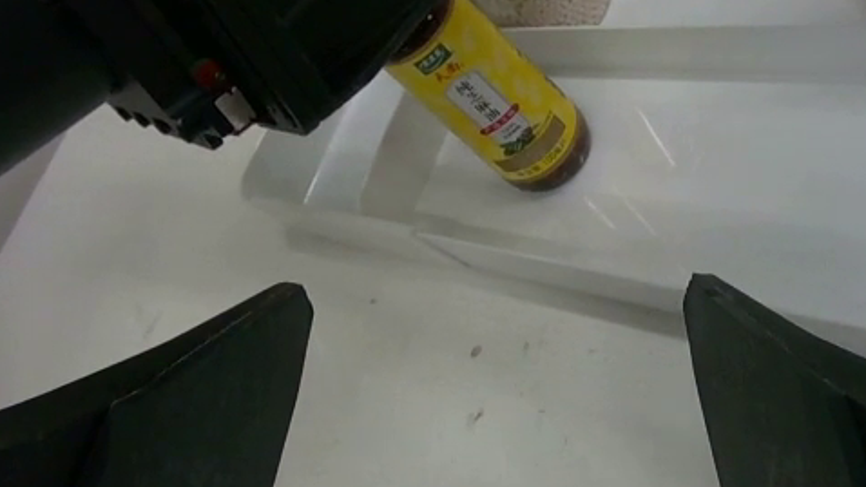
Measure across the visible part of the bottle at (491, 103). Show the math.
True span ~ 3.8 cm
Edge pixels: (459, 136), (532, 63)
Apparent span = sqrt((532 - 459)**2 + (136 - 63)**2) = 103 px
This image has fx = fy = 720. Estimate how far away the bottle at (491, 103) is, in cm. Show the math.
Depth = focal length * true span / apparent span = 720 * 3.8 / 103 = 26.6 cm
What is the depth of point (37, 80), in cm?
15.6
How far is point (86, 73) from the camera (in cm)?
16.4
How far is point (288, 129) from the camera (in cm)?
16.7
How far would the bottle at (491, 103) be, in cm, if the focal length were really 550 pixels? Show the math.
Depth = focal length * true span / apparent span = 550 * 3.8 / 103 = 20.3 cm
